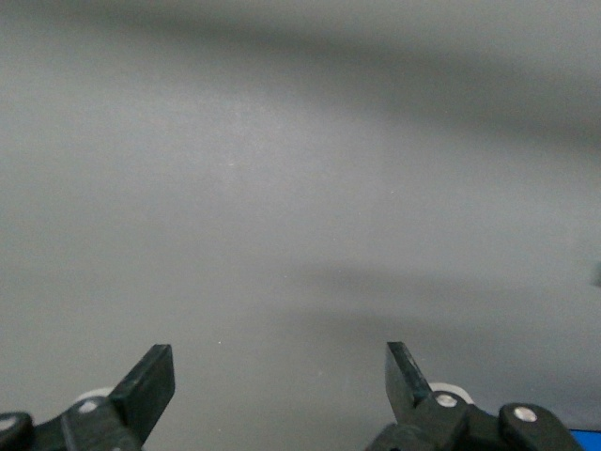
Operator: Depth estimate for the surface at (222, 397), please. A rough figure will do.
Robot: 55 centimeters
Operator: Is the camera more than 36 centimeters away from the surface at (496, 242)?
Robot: Yes
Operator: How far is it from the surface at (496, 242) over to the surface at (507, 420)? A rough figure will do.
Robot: 49 centimeters
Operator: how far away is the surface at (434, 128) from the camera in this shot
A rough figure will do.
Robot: 51 centimeters
